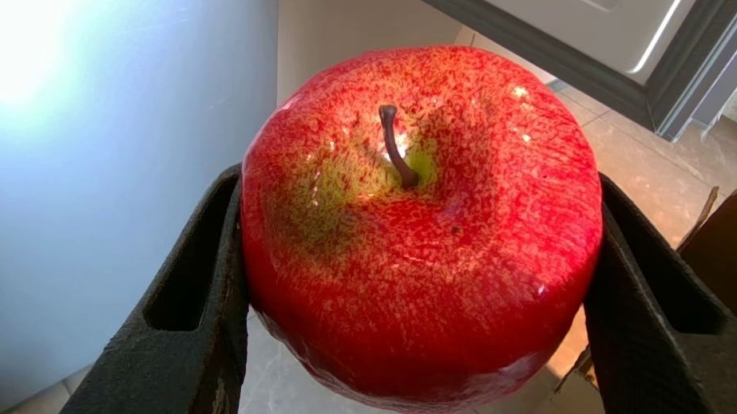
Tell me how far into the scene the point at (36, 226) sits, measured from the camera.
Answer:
Approx. 71.1 centimeters
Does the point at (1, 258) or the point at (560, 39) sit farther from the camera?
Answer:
The point at (1, 258)
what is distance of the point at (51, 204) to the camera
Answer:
Approx. 70.5 centimeters
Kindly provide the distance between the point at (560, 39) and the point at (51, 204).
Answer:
Approx. 67.4 centimeters
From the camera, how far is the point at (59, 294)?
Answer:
Approx. 81.8 centimeters
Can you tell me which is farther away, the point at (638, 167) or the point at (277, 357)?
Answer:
The point at (638, 167)
